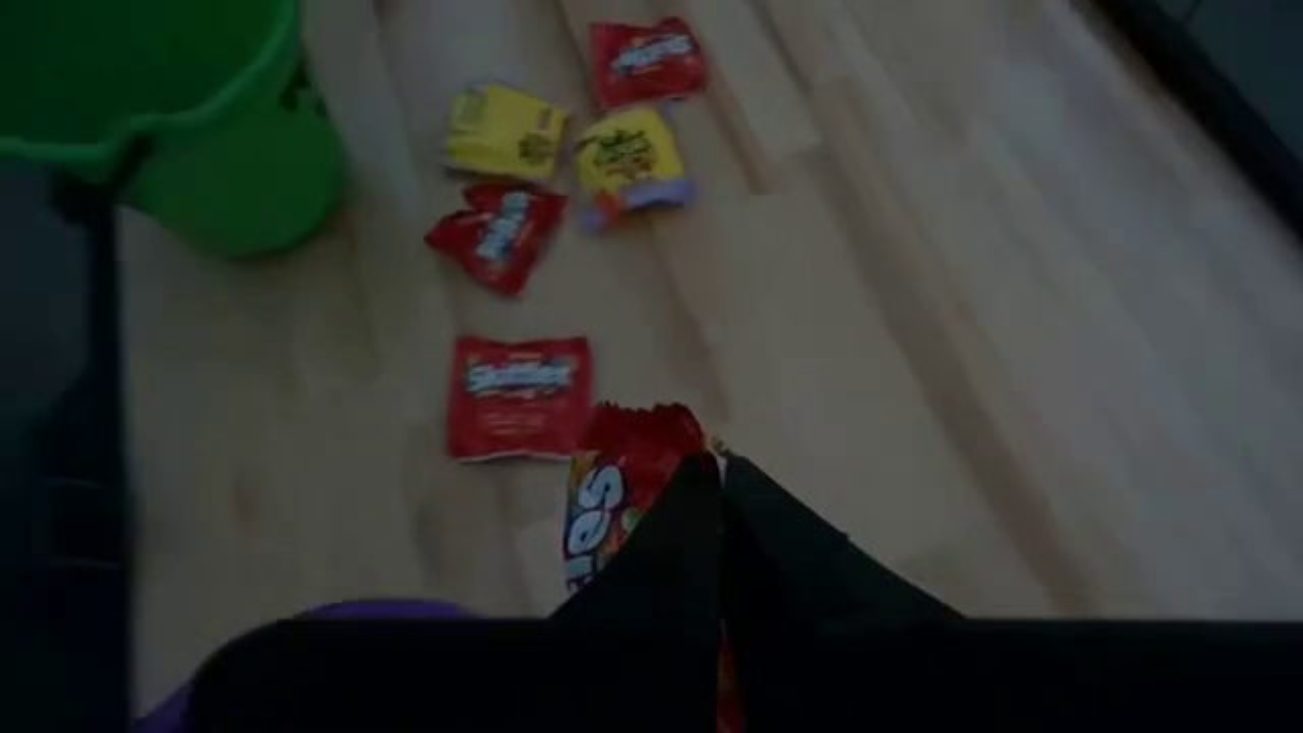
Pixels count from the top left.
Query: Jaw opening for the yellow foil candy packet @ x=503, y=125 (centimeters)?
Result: 7.6 cm
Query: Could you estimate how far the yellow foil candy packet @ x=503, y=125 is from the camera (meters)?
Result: 0.442 m
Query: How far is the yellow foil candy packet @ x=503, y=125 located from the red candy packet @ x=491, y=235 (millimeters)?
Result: 89 mm
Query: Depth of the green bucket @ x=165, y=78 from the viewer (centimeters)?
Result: 39.6 cm
